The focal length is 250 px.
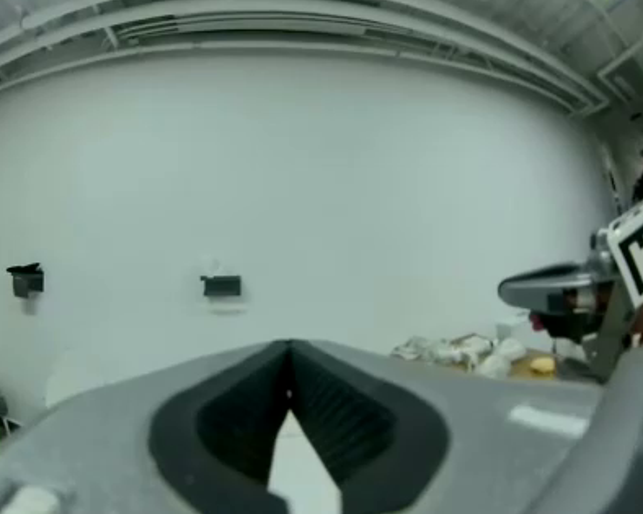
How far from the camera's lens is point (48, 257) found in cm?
91.6

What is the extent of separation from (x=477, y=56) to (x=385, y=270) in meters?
2.163

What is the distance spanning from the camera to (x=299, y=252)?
4.241ft

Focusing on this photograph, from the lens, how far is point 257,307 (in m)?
1.220

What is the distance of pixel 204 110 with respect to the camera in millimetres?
1212

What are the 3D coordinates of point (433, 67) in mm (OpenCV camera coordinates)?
(1012, -1535, 1675)

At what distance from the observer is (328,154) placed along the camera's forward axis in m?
1.370

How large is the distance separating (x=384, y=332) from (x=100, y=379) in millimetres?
1597

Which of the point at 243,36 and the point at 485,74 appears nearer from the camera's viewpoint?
the point at 243,36

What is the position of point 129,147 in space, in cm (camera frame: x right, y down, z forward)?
(-112.3, -63.2, 108.5)

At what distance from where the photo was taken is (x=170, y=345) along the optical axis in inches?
43.00

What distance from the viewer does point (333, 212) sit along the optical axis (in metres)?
1.353

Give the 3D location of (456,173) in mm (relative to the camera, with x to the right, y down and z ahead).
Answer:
(960, -552, 1607)

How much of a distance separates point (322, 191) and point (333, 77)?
0.866 meters

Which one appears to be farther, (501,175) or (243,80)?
(501,175)

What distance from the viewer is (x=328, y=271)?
1.325 meters

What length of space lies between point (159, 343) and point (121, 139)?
1.230 meters

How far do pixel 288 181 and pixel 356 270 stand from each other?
613 mm

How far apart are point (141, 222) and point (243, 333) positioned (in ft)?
2.665

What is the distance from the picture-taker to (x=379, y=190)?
143.3cm
